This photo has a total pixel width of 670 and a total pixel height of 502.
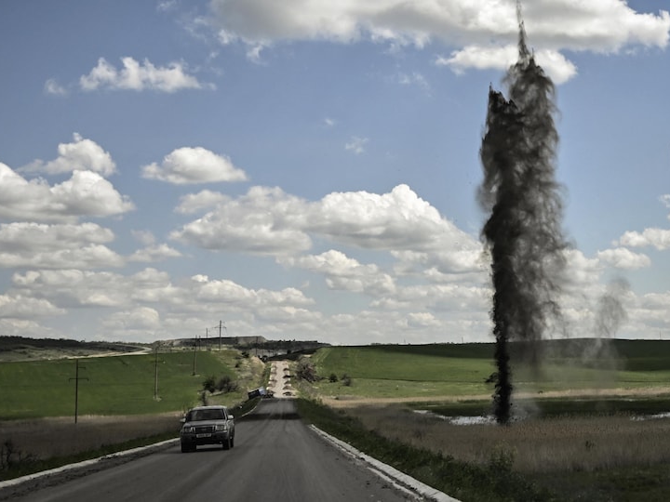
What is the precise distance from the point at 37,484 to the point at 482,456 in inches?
597

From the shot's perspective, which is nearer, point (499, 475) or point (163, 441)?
point (499, 475)

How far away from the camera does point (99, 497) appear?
68.9 ft

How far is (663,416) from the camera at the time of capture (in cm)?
6209

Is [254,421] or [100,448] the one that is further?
[254,421]

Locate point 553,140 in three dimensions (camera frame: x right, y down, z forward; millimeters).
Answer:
(14905, -7531, 60285)

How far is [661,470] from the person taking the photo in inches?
1071

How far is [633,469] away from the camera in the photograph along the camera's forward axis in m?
27.8

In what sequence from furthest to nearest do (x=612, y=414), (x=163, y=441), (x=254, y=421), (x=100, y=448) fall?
1. (x=254, y=421)
2. (x=612, y=414)
3. (x=163, y=441)
4. (x=100, y=448)

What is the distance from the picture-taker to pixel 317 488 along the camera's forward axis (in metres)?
22.1

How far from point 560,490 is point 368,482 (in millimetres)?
5176

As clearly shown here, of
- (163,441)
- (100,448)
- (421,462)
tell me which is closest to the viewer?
(421,462)

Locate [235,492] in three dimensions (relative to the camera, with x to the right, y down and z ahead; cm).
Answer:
(-239, 584, 2144)

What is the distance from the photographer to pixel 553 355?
63.5m

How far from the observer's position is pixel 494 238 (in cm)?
5990

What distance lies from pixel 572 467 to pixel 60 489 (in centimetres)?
1570

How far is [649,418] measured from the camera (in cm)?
5921

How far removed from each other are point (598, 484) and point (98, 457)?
22481 mm

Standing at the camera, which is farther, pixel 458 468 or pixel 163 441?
pixel 163 441

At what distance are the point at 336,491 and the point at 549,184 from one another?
138 ft

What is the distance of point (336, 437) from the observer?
49.2 m

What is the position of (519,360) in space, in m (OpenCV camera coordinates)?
(12.78, 7.56, 61.09)

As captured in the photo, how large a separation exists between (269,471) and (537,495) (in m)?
11.3
